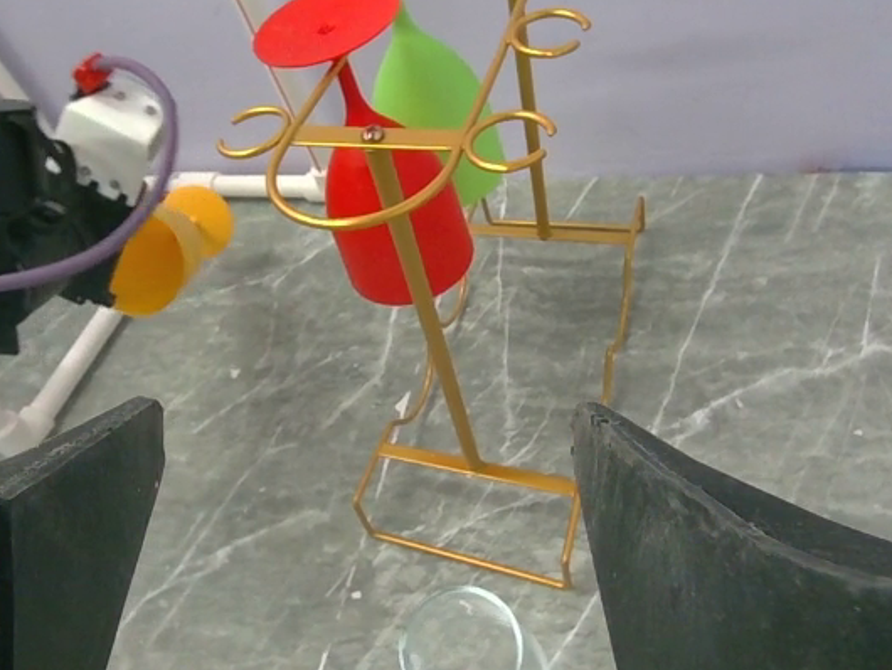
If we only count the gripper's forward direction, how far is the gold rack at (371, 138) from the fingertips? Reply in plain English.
In the pointing direction, the distance still to close between the jaws and the gold rack at (371, 138) is 0.167m.
